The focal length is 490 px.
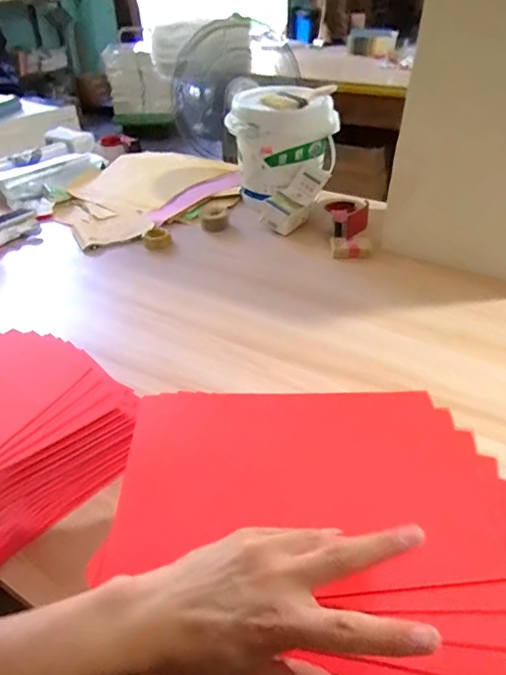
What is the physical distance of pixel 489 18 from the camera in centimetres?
84.6

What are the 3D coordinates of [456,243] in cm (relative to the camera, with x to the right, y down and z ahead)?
(43.3, -19.9, 103.8)

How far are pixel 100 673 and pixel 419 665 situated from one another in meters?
0.190

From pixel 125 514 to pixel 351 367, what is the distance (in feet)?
1.771

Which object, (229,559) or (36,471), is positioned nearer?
(229,559)

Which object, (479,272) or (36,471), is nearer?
(36,471)

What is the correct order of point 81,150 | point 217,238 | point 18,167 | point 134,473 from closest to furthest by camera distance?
point 134,473
point 217,238
point 18,167
point 81,150

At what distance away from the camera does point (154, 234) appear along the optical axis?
1.149m

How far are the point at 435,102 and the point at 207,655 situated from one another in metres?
0.986

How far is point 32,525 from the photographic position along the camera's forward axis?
1.886 feet

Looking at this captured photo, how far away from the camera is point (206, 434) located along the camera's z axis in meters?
0.473

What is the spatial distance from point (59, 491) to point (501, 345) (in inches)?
28.62

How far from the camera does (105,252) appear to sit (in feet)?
3.747

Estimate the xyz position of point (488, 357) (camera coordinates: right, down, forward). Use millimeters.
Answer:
(398, 34, 824)

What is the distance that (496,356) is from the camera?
0.822 metres

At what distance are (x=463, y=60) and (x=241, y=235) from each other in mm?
579

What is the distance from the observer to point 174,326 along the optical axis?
921 millimetres

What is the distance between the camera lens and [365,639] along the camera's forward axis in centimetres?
26.3

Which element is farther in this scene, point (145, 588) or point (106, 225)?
point (106, 225)

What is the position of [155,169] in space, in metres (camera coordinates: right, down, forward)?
(-0.301, -0.514, 1.498)

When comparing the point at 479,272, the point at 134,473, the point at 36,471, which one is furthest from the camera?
the point at 479,272

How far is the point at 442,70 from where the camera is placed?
90.6 cm

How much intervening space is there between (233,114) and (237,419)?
98.6 centimetres
